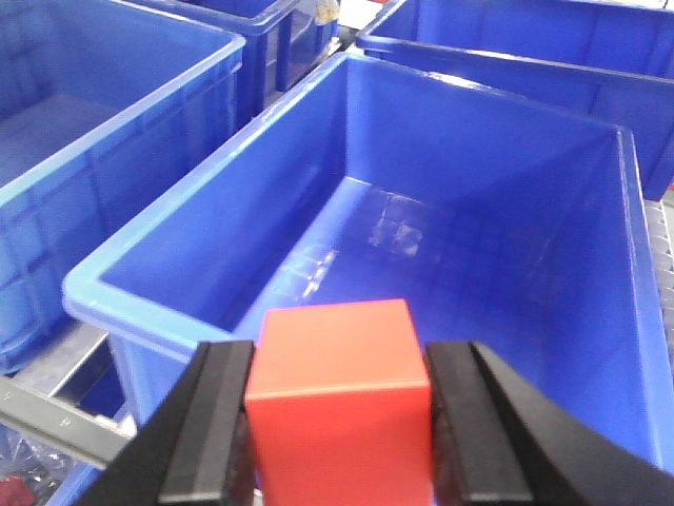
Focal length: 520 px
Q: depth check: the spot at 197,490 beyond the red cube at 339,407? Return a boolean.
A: false
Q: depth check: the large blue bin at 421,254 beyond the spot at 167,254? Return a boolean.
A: true
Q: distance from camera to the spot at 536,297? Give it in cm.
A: 60.7 cm
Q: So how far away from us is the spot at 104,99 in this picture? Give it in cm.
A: 76.7 cm
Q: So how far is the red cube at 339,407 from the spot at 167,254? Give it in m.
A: 0.323 m
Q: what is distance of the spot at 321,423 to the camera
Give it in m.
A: 0.096 m
